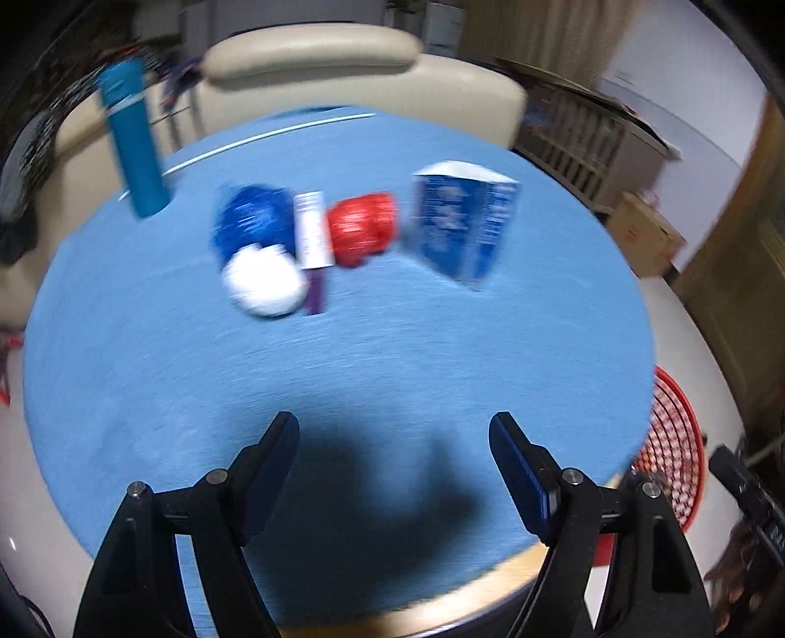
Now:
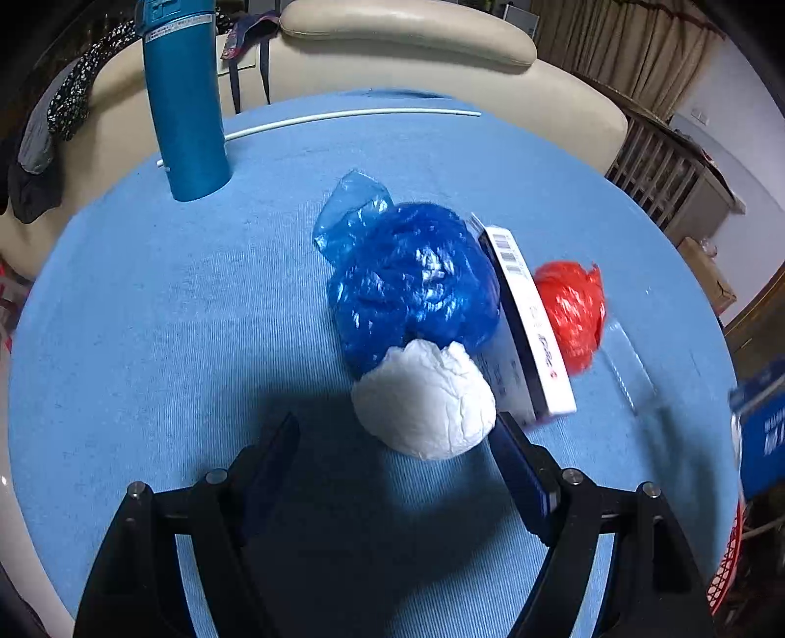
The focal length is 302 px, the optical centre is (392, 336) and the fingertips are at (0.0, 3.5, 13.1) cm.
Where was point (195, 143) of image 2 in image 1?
[145, 179]
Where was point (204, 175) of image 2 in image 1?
[155, 198]
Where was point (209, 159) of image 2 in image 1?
[156, 188]
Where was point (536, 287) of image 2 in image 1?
[326, 217]
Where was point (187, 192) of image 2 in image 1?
[144, 212]
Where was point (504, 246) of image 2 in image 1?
[305, 199]
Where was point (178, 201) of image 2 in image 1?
[140, 218]
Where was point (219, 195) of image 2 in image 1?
[165, 211]
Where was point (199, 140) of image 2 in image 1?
[148, 176]
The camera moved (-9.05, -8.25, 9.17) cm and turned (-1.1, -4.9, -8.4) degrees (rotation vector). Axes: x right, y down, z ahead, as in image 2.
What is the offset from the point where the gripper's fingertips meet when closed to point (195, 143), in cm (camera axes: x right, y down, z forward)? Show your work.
Match in image 1: (145, 179)
Lens distortion: too large to triangulate
Depth by eye ~ 17.1 cm
Right of the camera ~ -16.3 cm
Down from the camera ~ -16.0 cm
Offset = (right, down, depth) - fingertips = (-16.3, -16.0, 17.1) - (0.0, 3.5, 13.1) = (-16.3, -19.5, 4.0) cm
Between the fingers? no
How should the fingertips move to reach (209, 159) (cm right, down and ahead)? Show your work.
Match in image 1: (156, 188)
Lens distortion: too large to triangulate
Depth by eye ~ 19.3 cm
Right of the camera ~ -15.8 cm
Down from the camera ~ -15.3 cm
Offset = (right, down, depth) - fingertips = (-15.8, -15.3, 19.3) - (0.0, 3.5, 13.1) = (-15.8, -18.8, 6.2) cm
Between the fingers? no
